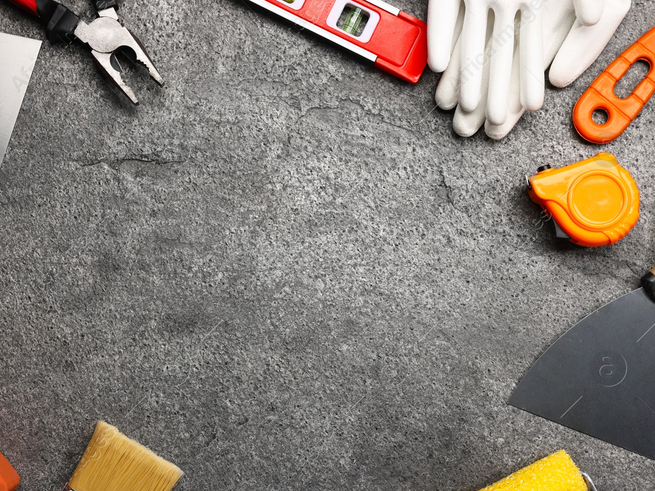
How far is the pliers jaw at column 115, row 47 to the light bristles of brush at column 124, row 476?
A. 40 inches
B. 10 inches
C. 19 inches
B
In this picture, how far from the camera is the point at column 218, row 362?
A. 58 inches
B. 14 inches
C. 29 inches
B
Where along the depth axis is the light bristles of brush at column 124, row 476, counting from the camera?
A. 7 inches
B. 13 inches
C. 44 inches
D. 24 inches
B
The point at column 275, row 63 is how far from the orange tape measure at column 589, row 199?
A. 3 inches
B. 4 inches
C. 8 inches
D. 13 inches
C
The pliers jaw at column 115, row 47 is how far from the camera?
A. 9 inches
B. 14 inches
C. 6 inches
B
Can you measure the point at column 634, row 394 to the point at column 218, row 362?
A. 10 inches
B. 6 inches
A
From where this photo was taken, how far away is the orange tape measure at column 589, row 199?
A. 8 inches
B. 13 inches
B
